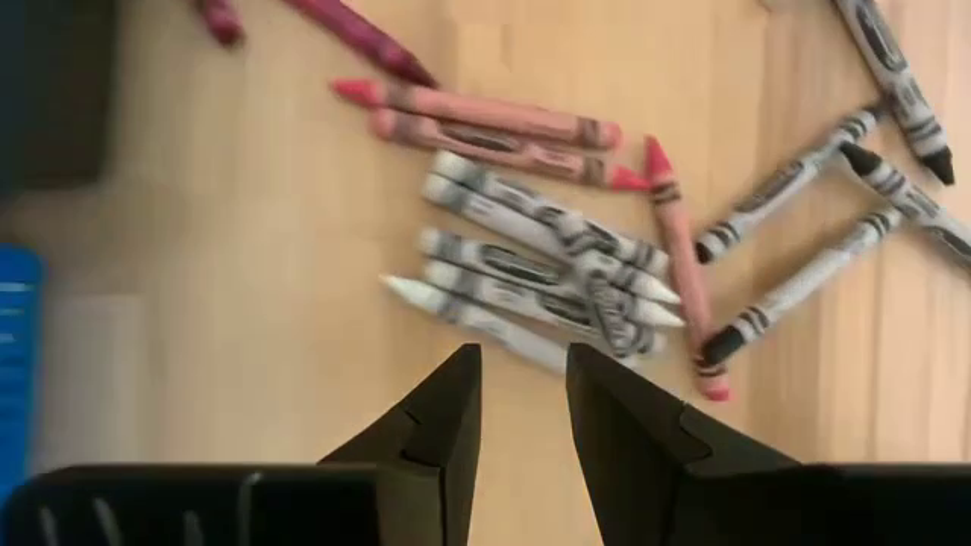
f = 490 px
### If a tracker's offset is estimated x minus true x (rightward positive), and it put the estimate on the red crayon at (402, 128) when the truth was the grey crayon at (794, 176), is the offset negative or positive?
negative

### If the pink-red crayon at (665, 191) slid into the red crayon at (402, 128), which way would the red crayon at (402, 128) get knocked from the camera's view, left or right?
left

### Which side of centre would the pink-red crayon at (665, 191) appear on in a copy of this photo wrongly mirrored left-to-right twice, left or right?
right

